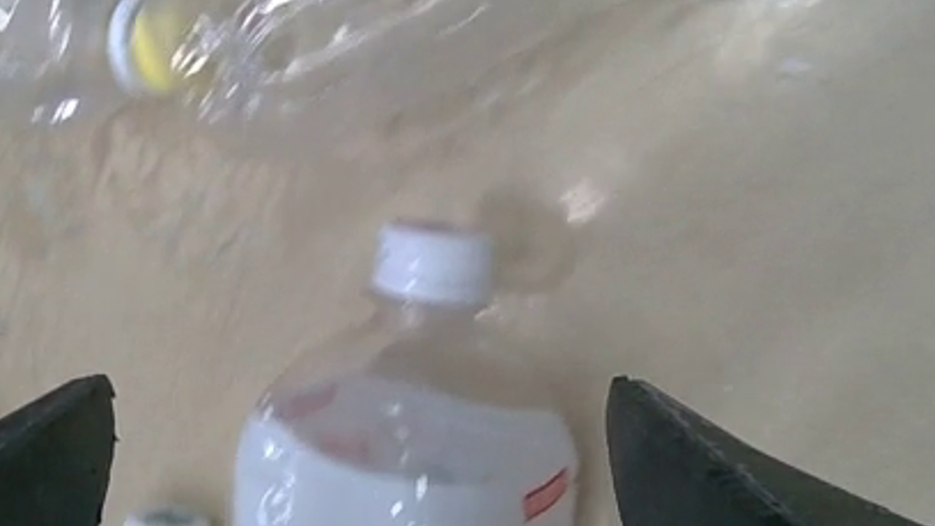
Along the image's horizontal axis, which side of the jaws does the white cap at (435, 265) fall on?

right

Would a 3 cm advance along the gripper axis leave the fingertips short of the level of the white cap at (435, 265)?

Yes.

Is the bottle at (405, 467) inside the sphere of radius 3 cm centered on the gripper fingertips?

No.

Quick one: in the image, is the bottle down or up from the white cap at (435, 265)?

down

